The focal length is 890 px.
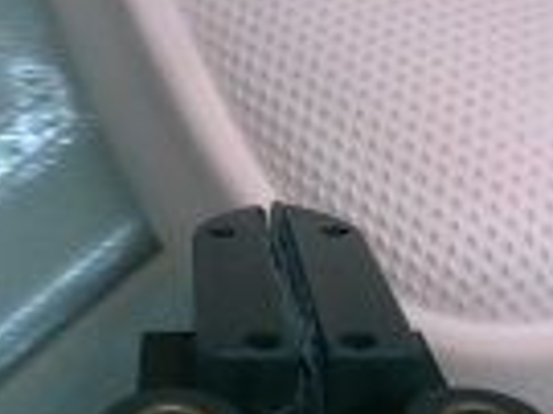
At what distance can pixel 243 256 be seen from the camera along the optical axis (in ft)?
0.364

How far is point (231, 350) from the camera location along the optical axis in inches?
3.36

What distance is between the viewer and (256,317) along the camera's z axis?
0.305 ft

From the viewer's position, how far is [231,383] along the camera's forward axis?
8.5 centimetres

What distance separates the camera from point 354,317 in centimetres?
9.3

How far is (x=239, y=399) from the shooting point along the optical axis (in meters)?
0.085

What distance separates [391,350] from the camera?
3.40 inches

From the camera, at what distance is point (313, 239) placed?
0.117 m
